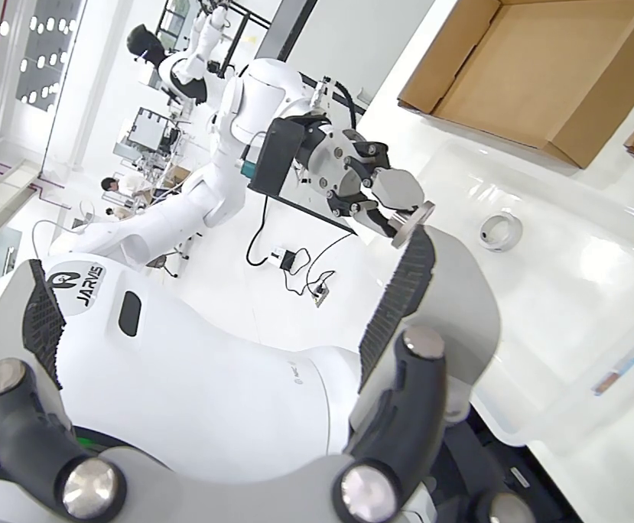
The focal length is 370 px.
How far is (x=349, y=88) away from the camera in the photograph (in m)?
1.059

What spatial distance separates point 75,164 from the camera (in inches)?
209.04

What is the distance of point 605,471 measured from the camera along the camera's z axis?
34.8 cm

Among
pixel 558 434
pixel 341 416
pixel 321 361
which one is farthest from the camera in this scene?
pixel 321 361

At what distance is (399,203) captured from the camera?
0.365m

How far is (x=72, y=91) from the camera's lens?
487.9 cm

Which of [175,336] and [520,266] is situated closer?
[175,336]

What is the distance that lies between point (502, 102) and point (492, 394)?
0.401 m

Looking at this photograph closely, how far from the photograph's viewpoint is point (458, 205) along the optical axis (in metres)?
0.578

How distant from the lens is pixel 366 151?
0.384 meters

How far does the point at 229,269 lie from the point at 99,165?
12.353 ft

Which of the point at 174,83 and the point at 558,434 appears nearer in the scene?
the point at 558,434

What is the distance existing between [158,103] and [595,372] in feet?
19.928

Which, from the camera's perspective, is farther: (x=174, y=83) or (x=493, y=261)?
(x=174, y=83)

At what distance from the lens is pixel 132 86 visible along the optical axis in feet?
16.641

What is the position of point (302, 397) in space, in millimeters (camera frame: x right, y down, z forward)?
(-24, 169, 463)

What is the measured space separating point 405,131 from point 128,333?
62.7 centimetres

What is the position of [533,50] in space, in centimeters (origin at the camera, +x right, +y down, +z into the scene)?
(30.2, -29.5, 55.5)

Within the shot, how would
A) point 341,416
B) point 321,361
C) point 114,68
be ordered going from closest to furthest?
point 341,416 → point 321,361 → point 114,68

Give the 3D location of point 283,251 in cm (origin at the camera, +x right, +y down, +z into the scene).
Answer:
(-28.2, -5.6, 268.7)

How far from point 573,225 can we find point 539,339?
0.126 metres

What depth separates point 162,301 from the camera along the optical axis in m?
0.421

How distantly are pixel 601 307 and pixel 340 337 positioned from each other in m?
1.469
